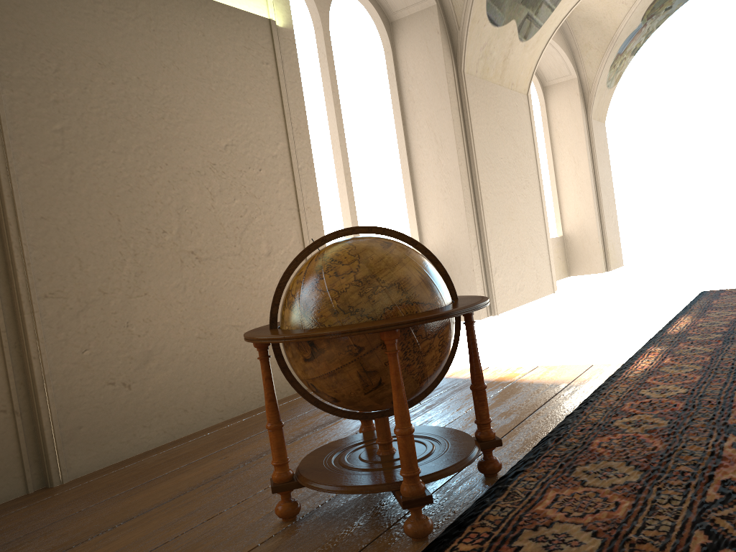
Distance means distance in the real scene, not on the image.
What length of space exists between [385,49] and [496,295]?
4646 millimetres

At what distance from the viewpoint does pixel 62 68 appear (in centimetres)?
485

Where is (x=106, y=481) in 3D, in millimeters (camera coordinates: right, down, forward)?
(-1818, 1344, 4434)

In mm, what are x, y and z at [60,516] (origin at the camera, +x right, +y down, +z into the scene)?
(-1857, 1376, 3852)

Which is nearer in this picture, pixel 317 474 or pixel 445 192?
pixel 317 474

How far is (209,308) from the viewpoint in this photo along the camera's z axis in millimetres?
5804

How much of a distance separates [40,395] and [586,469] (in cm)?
364

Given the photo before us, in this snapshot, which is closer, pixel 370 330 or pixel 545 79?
pixel 370 330

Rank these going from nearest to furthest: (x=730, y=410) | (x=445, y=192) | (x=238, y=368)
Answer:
1. (x=730, y=410)
2. (x=238, y=368)
3. (x=445, y=192)

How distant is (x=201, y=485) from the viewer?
4056mm

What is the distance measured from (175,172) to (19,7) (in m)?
1.65

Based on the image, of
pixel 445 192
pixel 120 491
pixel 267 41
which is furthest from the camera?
pixel 445 192

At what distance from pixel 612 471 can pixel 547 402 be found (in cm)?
163

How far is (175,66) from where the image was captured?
5745 mm

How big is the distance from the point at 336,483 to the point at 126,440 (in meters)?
2.66

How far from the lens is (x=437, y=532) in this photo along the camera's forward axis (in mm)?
2865

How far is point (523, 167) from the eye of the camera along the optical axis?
41.7 feet

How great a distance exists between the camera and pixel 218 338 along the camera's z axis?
585 cm

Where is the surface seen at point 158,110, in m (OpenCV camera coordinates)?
(-1.83, -1.55, 5.55)

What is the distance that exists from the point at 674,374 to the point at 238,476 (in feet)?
11.1

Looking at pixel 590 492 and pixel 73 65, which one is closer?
pixel 590 492

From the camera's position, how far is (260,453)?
15.0 feet

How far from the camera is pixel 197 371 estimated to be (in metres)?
5.62
